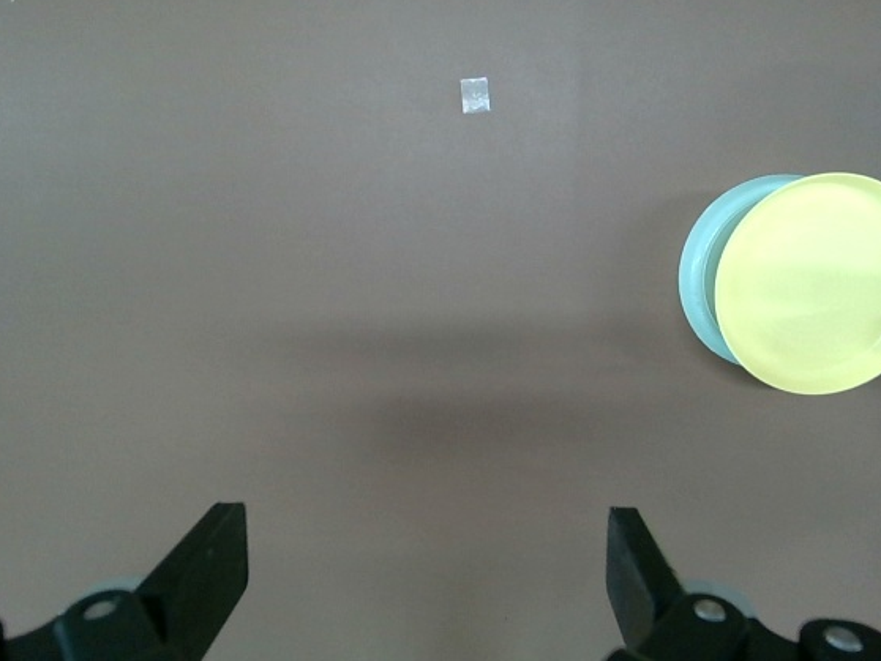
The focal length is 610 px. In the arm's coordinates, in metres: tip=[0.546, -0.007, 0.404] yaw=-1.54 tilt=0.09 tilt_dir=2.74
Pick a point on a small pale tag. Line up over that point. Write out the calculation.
Small pale tag: pixel (474, 93)
Spot straight below the gripper: (473, 279)
Error right in the picture ≈ 0.004 m
Error up in the picture ≈ 0.167 m
Picture right, in the arm's axes = (cos(yaw), sin(yaw)) = (cos(-1.54), sin(-1.54)) = (0.031, -1.000)
Picture up, in the arm's axes = (-sin(yaw), cos(yaw)) = (1.000, 0.031)
Move = error right · picture right + error up · picture up = 0.004 · (0.031, -1.000) + 0.167 · (1.000, 0.031) = (0.167, 0.001) m
Target = tip + move = (0.546, -0.007) + (0.167, 0.001) = (0.713, -0.006) m
Length of the move = √(0.167² + 0.001²) = 0.167 m
Lined up before the move (within 0.02 m)? 0.167 ≥ 0.02, so no
